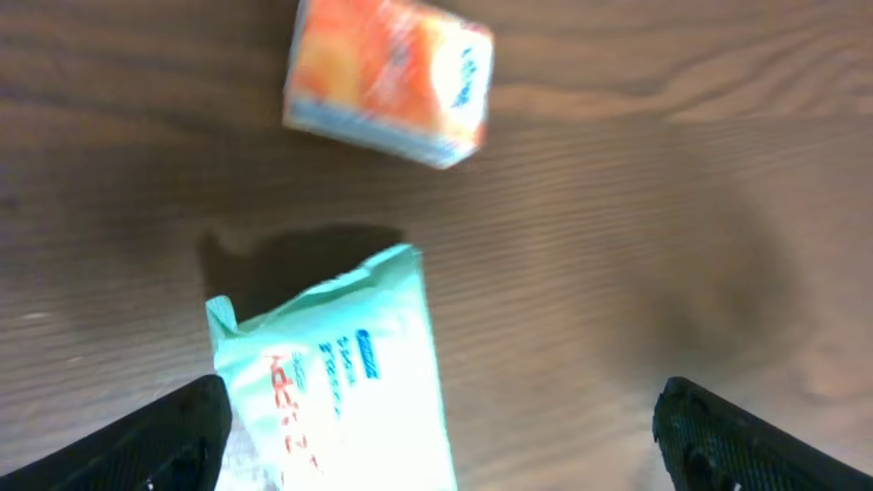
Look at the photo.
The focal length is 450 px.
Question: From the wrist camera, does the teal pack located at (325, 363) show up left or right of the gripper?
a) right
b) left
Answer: b

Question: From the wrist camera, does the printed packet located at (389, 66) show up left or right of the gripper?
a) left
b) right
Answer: a

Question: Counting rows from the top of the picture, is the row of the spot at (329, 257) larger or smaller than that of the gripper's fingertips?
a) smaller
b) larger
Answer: a

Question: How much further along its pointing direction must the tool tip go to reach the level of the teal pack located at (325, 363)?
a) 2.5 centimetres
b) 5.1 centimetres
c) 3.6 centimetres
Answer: c

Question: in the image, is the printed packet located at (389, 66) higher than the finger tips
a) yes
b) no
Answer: a

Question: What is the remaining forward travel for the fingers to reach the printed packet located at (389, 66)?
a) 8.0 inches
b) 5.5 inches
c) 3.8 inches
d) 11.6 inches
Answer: c

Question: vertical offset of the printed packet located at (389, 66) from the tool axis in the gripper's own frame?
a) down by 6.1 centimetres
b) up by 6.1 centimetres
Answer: b

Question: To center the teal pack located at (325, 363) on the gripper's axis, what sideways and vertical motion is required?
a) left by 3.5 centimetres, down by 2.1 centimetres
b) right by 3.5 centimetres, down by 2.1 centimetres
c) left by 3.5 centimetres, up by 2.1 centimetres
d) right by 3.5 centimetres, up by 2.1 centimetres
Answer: a

